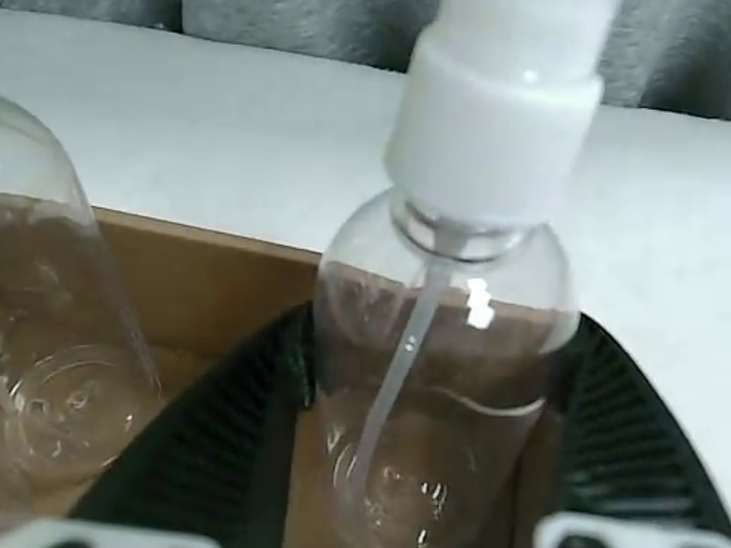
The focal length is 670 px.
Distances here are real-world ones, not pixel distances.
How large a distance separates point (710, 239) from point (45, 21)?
30.4cm

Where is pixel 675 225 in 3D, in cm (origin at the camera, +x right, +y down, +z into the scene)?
(11.7, -1.8, 24.7)

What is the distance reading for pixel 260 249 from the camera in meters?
0.17

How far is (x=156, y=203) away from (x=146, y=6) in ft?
0.39

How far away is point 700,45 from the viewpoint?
0.28m

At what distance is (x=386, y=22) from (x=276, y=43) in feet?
0.17

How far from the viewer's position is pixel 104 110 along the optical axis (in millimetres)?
276

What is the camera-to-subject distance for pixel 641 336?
0.21 m

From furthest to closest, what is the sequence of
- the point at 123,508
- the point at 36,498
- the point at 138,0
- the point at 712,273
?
1. the point at 138,0
2. the point at 712,273
3. the point at 36,498
4. the point at 123,508

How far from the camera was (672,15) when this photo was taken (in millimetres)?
263

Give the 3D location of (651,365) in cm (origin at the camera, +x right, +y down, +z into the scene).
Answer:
(8.9, 2.8, 20.6)

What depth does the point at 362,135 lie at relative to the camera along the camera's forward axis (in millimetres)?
272

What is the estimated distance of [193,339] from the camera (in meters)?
0.20

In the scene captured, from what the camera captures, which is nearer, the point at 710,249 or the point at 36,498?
the point at 36,498

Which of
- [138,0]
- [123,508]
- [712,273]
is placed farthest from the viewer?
[138,0]

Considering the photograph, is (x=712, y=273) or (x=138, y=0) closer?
(x=712, y=273)

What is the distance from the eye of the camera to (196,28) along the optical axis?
12.05 inches

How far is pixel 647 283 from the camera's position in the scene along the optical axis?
0.747ft

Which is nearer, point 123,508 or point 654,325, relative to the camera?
point 123,508

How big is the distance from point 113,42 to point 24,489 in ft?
0.69

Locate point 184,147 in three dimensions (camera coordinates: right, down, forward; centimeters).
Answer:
(-7.0, -5.0, 26.4)

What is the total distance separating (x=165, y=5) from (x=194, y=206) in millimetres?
121

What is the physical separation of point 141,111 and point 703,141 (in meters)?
0.24
